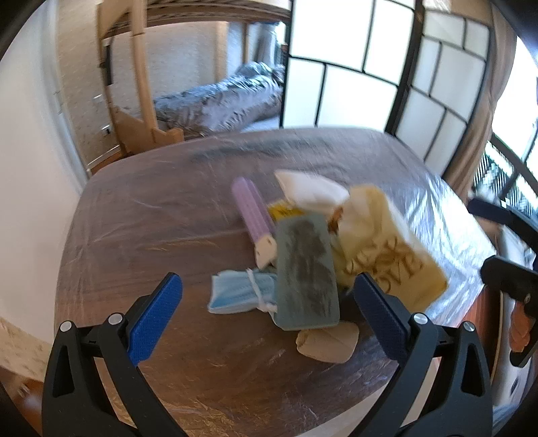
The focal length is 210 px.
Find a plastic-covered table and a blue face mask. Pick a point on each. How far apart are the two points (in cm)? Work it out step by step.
Plastic-covered table: pixel (135, 215), depth ≈ 21.7 cm
Blue face mask: pixel (235, 292), depth ≈ 14.6 cm
Offset in the image plane ≈ 15.1 cm
Depth offset = 21.7 − 14.6 = 7.1 cm
Distance = √(offset in the image plane² + depth offset²) = √(15.1² + 7.1²) = 16.7 cm
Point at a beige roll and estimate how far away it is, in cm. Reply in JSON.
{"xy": [326, 343], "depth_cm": 12.5}
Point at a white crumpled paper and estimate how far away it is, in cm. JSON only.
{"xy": [313, 192], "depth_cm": 17.5}
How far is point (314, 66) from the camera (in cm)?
92.5
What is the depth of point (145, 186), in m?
0.252
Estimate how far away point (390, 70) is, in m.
0.754
